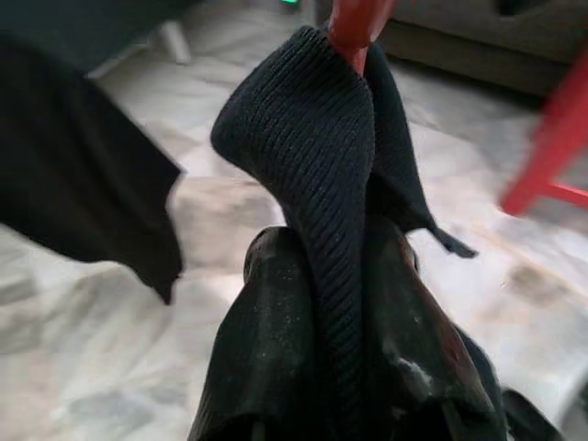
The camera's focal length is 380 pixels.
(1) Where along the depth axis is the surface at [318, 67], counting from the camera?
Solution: Approx. 69 millimetres
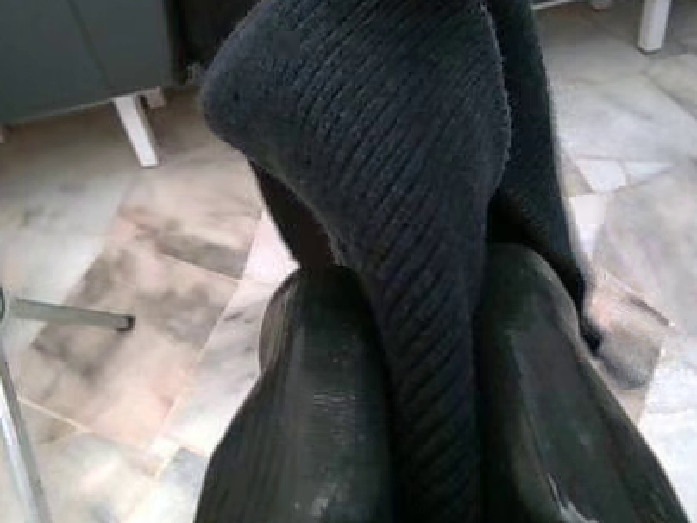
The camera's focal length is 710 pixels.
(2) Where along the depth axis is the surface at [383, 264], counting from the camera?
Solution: Approx. 66 millimetres
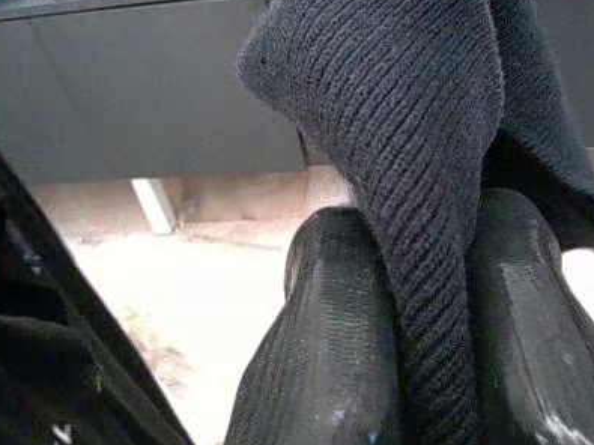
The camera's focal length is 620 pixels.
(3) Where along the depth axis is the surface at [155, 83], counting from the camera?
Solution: Approx. 1001 millimetres
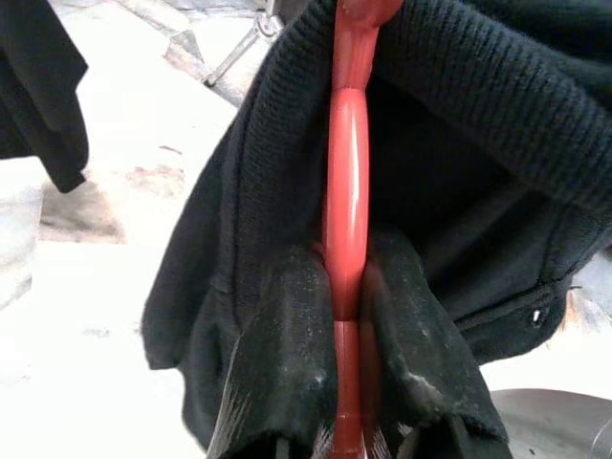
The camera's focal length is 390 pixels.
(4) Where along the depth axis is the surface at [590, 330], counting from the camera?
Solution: Approx. 1024 millimetres
